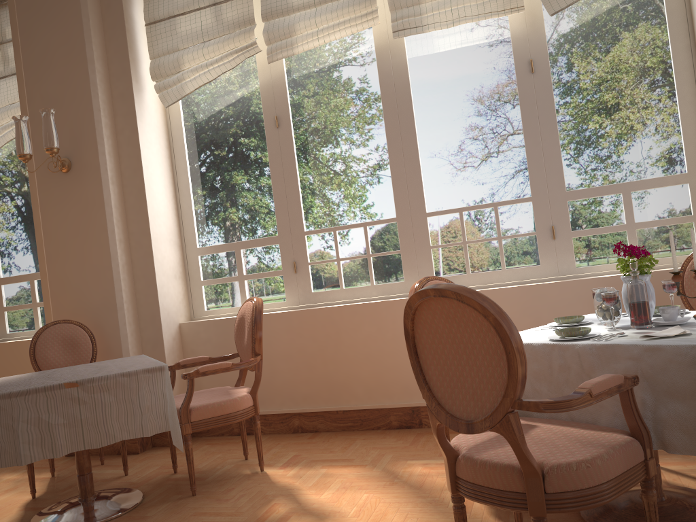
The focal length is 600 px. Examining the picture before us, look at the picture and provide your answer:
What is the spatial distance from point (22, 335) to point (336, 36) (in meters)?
3.39

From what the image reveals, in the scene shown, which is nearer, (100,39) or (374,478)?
(374,478)

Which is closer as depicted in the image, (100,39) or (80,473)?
(80,473)

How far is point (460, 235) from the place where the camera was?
3742 millimetres

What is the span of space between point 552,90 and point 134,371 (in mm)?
2764

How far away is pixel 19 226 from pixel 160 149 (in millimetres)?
1516

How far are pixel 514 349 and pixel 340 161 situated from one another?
2684mm

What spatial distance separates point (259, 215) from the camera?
4.17 meters

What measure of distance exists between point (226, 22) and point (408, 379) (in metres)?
2.59

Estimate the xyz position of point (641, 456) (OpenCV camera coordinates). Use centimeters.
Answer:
(83, 53, 169)

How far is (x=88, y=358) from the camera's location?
3793 millimetres

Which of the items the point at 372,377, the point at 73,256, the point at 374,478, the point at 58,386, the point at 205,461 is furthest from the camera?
the point at 73,256

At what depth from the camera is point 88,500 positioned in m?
2.92

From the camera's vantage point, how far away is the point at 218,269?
4.27m

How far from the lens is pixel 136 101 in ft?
13.3

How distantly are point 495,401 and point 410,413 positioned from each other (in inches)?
87.2

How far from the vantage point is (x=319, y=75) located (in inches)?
157

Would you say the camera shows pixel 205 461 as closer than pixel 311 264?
Yes

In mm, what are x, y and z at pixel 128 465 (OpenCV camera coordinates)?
(-1344, 1204, 3684)

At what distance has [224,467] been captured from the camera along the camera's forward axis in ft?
11.1

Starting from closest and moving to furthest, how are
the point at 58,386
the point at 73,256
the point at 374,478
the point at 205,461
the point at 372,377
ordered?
the point at 58,386 → the point at 374,478 → the point at 205,461 → the point at 372,377 → the point at 73,256

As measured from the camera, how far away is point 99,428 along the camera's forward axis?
265 cm

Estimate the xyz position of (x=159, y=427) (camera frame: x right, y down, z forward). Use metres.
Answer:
(-0.86, 0.73, 2.76)
